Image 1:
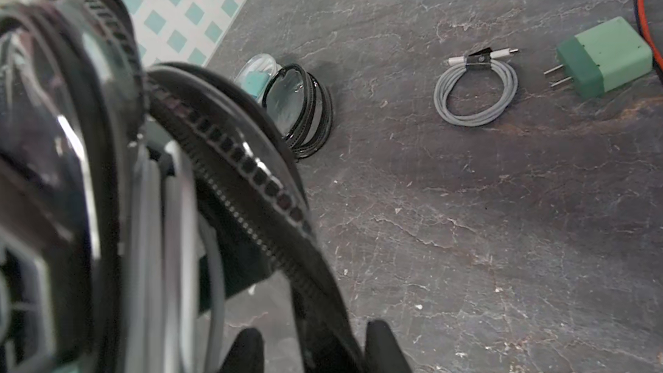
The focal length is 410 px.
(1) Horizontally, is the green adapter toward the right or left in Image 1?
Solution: Right
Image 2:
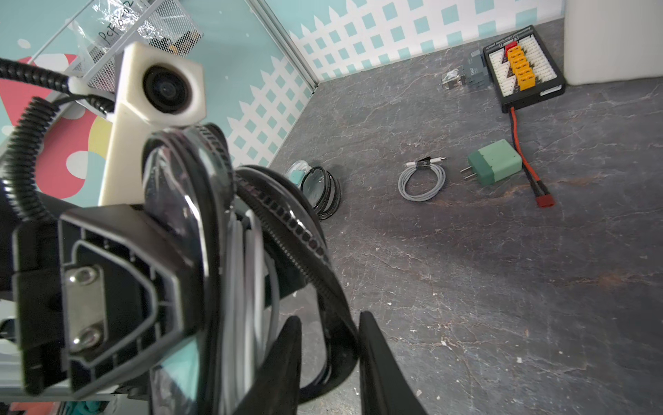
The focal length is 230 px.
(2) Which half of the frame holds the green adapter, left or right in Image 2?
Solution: Right
